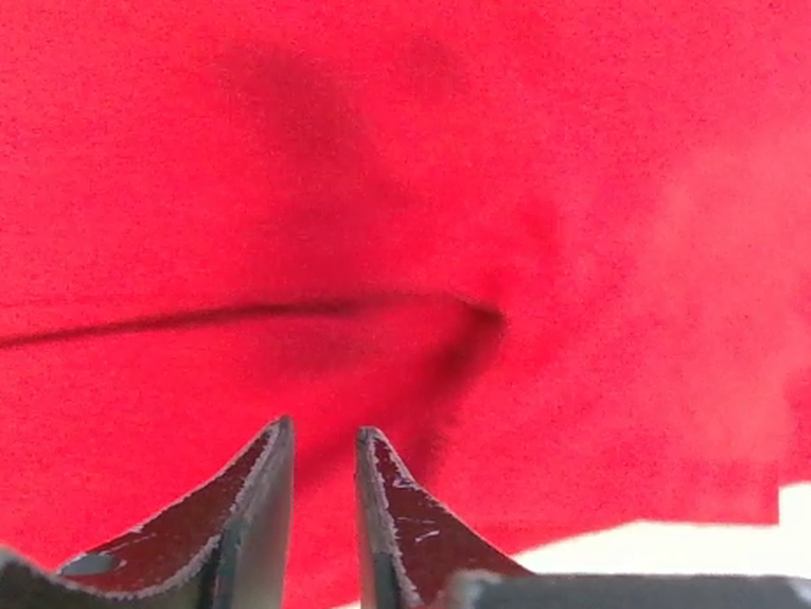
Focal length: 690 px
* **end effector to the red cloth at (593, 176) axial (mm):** 106
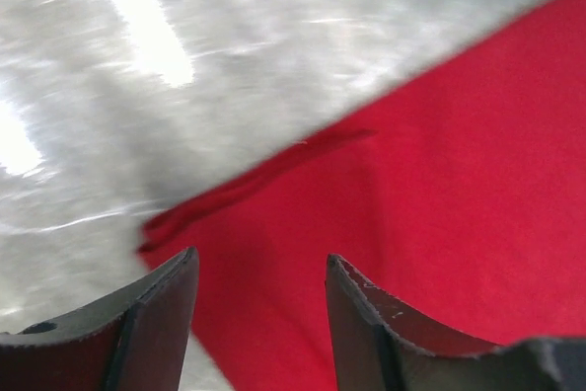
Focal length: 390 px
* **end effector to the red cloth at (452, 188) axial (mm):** 99
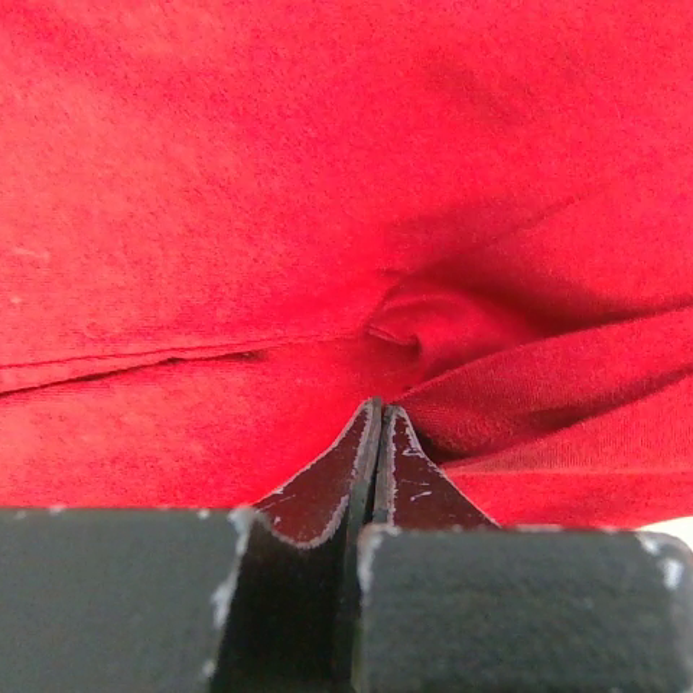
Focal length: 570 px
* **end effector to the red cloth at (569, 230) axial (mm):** 51
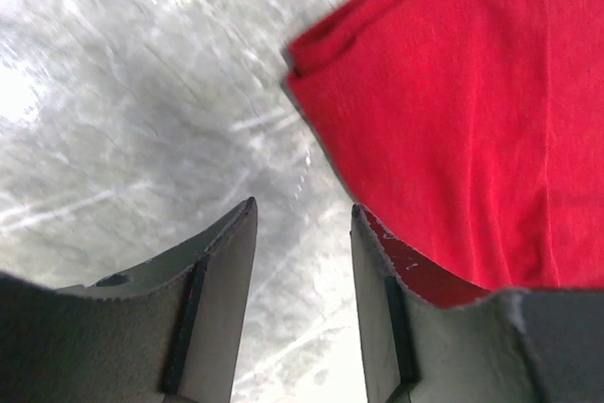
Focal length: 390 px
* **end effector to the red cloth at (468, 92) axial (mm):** 80
